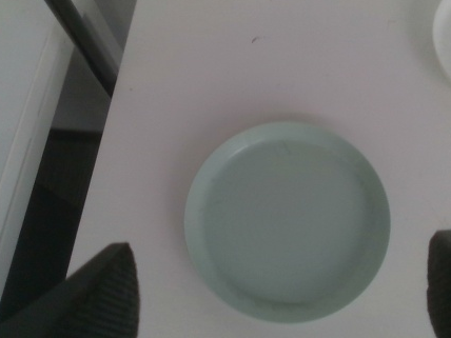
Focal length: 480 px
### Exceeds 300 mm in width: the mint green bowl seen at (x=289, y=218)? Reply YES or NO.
NO.

